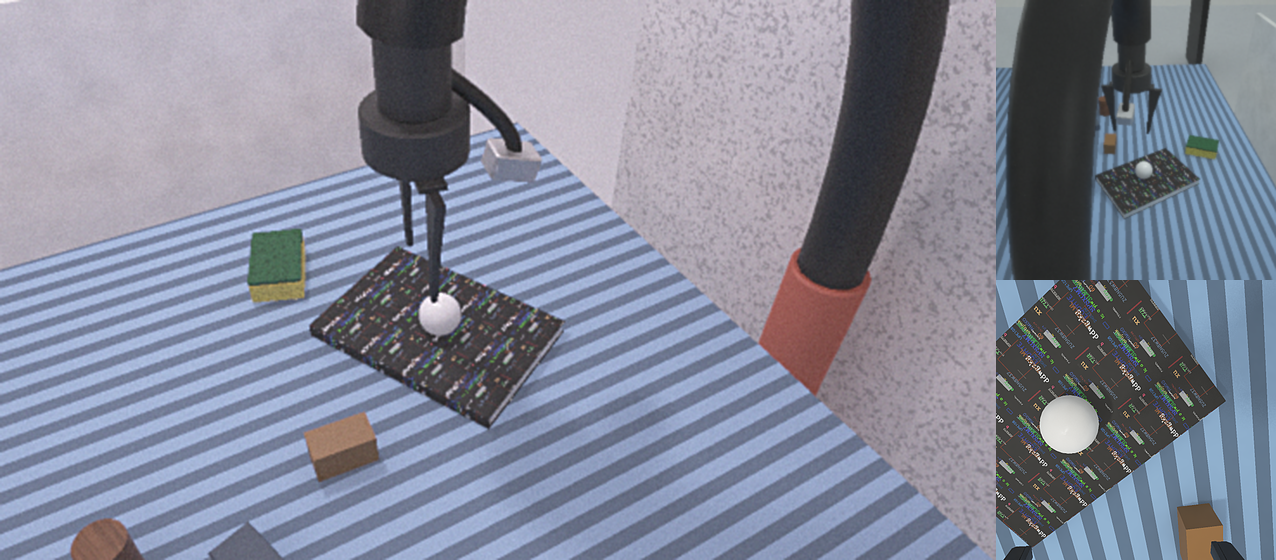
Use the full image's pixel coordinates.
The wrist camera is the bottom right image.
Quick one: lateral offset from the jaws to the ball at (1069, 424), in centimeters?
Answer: The off-center distance of the ball at (1069, 424) from the gripper centerline is 3.3 centimeters left.
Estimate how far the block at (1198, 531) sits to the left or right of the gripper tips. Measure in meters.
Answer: The lateral move that lines the hand up with the block at (1198, 531) is 0.069 meters right.
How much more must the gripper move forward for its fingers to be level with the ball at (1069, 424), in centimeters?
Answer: The gripper's remaining advance to be level with the ball at (1069, 424) is 7.5 centimeters.
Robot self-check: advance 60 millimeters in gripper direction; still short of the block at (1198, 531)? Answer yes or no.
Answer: Yes.
